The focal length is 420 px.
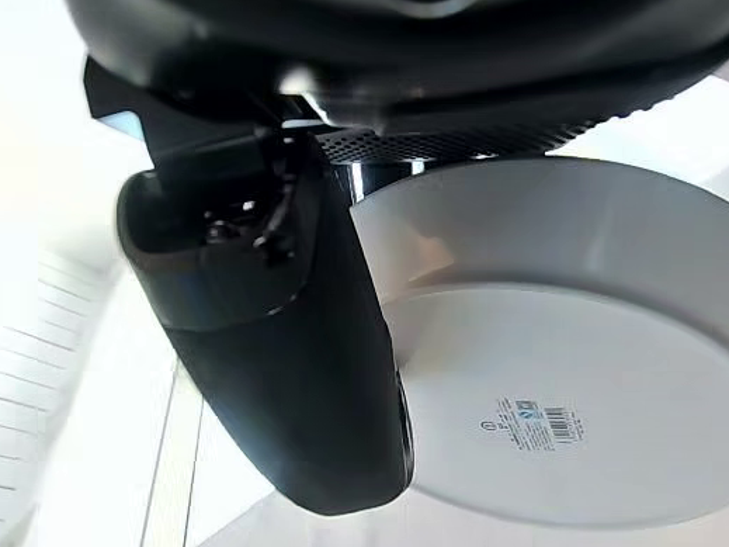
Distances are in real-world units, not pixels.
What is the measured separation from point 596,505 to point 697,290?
108 millimetres

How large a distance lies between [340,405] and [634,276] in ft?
0.238

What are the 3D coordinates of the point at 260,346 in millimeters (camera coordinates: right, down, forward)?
(-15, 10, 61)

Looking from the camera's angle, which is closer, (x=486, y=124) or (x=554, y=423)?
(x=486, y=124)

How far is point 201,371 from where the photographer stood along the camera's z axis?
0.208 ft

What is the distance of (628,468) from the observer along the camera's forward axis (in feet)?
0.458

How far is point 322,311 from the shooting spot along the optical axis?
61 millimetres

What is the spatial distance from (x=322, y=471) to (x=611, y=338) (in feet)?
0.246

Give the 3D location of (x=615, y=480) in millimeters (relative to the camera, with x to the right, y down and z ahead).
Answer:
(90, 74, 146)

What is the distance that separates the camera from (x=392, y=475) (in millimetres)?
86

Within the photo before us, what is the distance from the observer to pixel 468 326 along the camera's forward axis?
0.351ft

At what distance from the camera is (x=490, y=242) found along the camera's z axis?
0.097 meters

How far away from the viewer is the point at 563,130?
7.8cm

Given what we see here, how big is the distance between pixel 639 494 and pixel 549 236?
0.120 meters

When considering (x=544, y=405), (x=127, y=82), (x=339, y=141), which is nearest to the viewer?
(x=127, y=82)

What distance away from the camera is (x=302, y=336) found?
2.42 inches

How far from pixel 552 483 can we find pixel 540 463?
1.5cm

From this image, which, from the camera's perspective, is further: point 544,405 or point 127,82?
point 544,405

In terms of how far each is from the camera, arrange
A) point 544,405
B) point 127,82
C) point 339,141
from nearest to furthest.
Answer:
1. point 127,82
2. point 339,141
3. point 544,405

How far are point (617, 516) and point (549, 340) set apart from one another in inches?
4.45

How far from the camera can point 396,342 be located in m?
0.119

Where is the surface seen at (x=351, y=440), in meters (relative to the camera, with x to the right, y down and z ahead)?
(-0.002, 0.030, 0.076)

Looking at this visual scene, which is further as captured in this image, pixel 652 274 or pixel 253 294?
pixel 652 274
